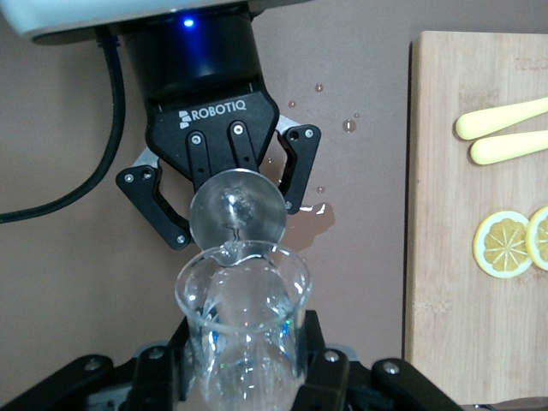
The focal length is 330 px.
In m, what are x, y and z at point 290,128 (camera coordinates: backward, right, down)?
(-0.198, 0.009, -0.047)

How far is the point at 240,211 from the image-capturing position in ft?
0.545

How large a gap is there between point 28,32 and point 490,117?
0.308 metres

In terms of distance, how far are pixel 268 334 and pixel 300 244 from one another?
0.170 metres

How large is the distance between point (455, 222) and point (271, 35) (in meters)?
0.225

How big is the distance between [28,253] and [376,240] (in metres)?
0.302

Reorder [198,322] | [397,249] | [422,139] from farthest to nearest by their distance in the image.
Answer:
[397,249] > [422,139] > [198,322]

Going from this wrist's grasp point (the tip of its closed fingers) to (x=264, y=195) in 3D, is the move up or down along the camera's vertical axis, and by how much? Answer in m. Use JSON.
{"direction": "up", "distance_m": 0.065}

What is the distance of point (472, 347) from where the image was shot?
0.961 ft

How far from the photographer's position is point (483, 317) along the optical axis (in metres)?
0.292

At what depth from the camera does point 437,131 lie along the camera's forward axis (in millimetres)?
279

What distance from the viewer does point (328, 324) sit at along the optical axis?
300 mm

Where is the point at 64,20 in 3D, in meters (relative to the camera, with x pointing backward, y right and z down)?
(-0.086, -0.055, -0.049)

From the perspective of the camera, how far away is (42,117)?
274mm

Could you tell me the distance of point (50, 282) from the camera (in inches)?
11.10

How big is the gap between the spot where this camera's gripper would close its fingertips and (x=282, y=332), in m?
0.039

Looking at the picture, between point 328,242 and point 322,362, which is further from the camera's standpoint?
point 328,242

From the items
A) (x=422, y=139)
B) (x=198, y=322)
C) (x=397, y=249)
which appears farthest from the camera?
(x=397, y=249)

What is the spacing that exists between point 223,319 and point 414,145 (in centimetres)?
22.8

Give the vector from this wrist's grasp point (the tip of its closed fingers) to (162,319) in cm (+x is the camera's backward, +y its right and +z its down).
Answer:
(-12.6, -8.9, 3.9)

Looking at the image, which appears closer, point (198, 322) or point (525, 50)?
point (198, 322)

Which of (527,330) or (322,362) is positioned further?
(527,330)

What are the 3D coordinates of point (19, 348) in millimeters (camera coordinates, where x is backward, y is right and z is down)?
(-283, -221, 122)

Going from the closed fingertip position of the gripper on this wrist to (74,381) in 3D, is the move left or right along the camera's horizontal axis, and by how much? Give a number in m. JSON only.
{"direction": "left", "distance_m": 0.051}

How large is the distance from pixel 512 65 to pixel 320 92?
0.164 meters

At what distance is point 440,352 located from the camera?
29.1 centimetres

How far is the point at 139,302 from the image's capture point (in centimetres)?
28.8
